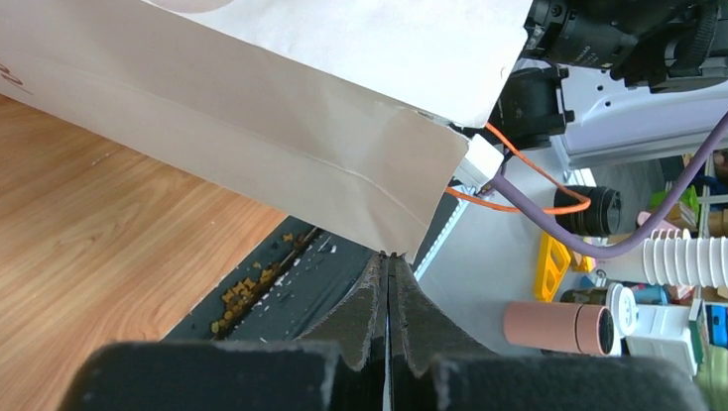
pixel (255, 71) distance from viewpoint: 0.142 meters
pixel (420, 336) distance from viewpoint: 0.077 meters
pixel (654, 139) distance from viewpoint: 0.705 meters
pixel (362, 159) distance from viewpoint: 0.161 meters
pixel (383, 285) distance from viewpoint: 0.110 meters
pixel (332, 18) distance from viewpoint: 0.130 meters
